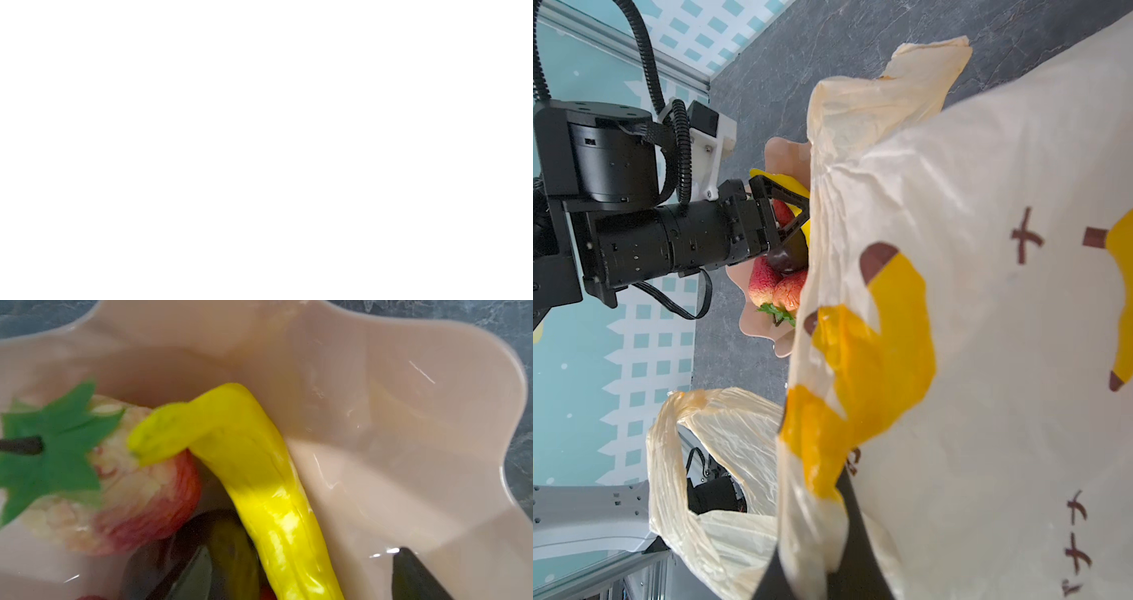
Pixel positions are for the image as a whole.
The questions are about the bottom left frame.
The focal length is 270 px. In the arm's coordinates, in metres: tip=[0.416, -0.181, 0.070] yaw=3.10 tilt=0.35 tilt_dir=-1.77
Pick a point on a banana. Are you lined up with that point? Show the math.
Banana: at (269, 512)
Where the gripper would land: (290, 526)
Gap right in the picture ≈ -0.009 m
Gap up in the picture ≈ 0.009 m
Picture right, in the arm's axes = (cos(yaw), sin(yaw)) = (cos(3.10), sin(3.10)) = (-0.999, 0.042)
Picture up, in the arm's axes = (-sin(yaw), cos(yaw)) = (-0.042, -0.999)
Move = gap right × picture right + gap up × picture up = -0.009 × (-0.999, 0.042) + 0.009 × (-0.042, -0.999) = (0.009, -0.009) m
Goal = tip + move = (0.416, -0.181) + (0.009, -0.009) = (0.425, -0.190) m
Distance to move = √(0.009² + (-0.009)²) = 0.013 m
Lined up (within 0.02 m)? 0.013 < 0.02, so yes
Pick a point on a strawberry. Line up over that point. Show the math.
Strawberry: at (140, 496)
Where the gripper would land: (290, 526)
Gap right in the picture ≈ -0.047 m
Gap up in the picture ≈ 0.029 m
Picture right, in the arm's axes = (cos(yaw), sin(yaw)) = (cos(3.10), sin(3.10)) = (-0.999, 0.042)
Picture up, in the arm's axes = (-sin(yaw), cos(yaw)) = (-0.042, -0.999)
Move = gap right × picture right + gap up × picture up = -0.047 × (-0.999, 0.042) + 0.029 × (-0.042, -0.999) = (0.046, -0.031) m
Goal = tip + move = (0.416, -0.181) + (0.046, -0.031) = (0.462, -0.212) m
Distance to move = √(0.046² + (-0.031)²) = 0.055 m
Lined up before moving (within 0.02 m)? 0.055 ≥ 0.02, so no
